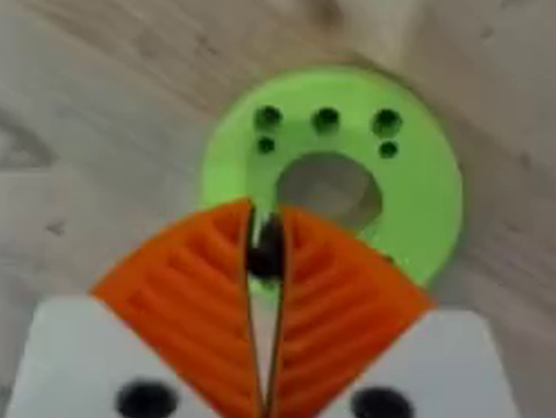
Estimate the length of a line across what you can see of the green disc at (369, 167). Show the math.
Actual size ~ 8.4 cm
Endpoints: (227, 115), (463, 202)
Apparent size = sqrt((463 - 227)**2 + (202 - 115)**2) = 252 px
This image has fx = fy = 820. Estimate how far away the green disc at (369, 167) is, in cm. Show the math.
Distance from the camera = focal length * actual size / apparent size = 820 * 8.4 / 252 = 27.3 cm
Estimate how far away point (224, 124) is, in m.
0.276
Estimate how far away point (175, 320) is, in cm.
13.4
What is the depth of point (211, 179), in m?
0.284
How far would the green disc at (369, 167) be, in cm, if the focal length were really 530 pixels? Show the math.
Distance from the camera = focal length * actual size / apparent size = 530 * 8.4 / 252 = 17.7 cm
